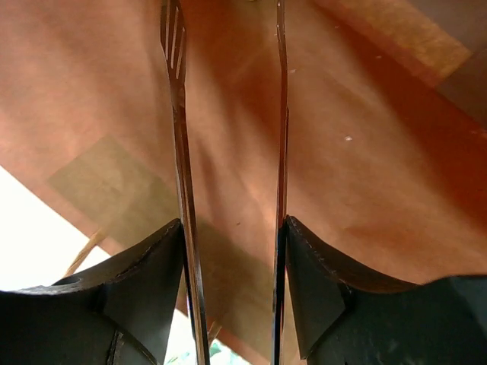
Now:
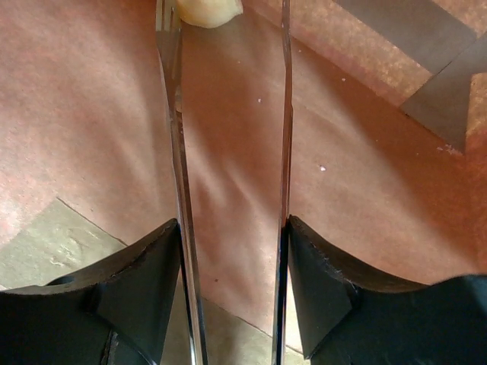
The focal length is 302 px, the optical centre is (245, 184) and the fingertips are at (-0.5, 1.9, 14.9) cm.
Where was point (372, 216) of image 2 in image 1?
[393, 186]
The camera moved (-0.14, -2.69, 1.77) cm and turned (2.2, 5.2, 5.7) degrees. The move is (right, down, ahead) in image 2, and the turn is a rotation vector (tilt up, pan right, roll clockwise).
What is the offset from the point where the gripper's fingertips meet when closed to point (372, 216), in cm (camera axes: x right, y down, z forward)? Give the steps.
Match in image 1: (393, 186)
Lens distortion: small
Corrected for the turn = (393, 186) rotated by (-2.2, -5.2, -5.7) degrees = (360, 184)
Parallax in y = 184 - 216 = -32 px
Pixels from centre = 184 - 184 = 0 px
Depth = (focal length * move down - pixels from centre * move ahead) / parallax = (302 * (-2.69) - 0 * 1.77) / (-32) = (-812.38 - 0) / (-32) = -812.38 / (-32) = 25.4 cm
Right of the camera = (x - centre x) * depth / focal length = (372 - 245) * 25.4 / 302 = 10.7 cm
Down from the camera = (y - centre y) * depth / focal length = (216 - 184) * 25.4 / 302 = 2.7 cm
Offset = (right, down, depth) - fingertips = (10.7, 2.7, 25.4) - (-0.5, 1.9, 14.9) = (11.2, 0.8, 10.5) cm
Would the fingertips close on that exact spot? no
